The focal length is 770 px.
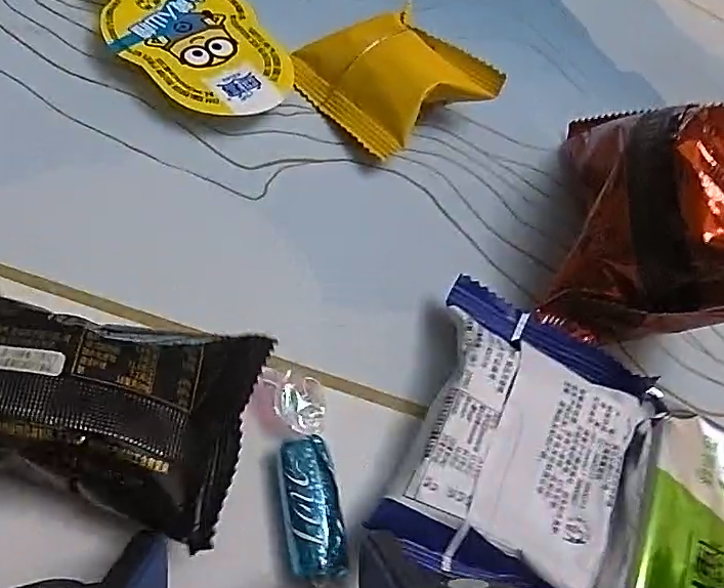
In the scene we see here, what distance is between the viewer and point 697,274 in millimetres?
190

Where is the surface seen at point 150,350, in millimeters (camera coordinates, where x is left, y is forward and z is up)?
(46, 163, -12)

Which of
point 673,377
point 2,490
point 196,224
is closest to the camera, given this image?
point 2,490

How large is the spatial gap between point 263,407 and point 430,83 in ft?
0.377

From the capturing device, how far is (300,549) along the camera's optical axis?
0.553 feet

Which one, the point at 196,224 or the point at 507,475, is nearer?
the point at 507,475

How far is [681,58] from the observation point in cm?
34.0

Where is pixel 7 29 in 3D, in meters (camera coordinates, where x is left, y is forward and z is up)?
(0.119, 0.235, 0.095)

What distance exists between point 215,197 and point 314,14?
10.0 cm

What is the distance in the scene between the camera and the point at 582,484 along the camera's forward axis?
0.605 feet

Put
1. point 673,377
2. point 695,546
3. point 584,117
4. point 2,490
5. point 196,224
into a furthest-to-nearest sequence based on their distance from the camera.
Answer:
point 584,117 > point 673,377 > point 196,224 > point 695,546 > point 2,490

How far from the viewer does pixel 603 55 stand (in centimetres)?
31.8

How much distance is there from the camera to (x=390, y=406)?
0.200 m

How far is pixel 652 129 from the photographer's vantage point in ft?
0.672

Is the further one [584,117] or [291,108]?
[584,117]

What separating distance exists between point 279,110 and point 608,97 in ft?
0.469

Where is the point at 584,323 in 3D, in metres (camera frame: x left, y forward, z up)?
(-0.065, 0.218, -0.008)

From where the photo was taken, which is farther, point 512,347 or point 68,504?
point 512,347

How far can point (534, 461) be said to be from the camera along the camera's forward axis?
0.183 m

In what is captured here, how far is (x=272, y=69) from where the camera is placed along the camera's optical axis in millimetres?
239

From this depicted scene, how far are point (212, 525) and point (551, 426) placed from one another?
8.7 centimetres

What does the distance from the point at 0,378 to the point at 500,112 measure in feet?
0.647

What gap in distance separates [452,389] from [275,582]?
2.46 inches
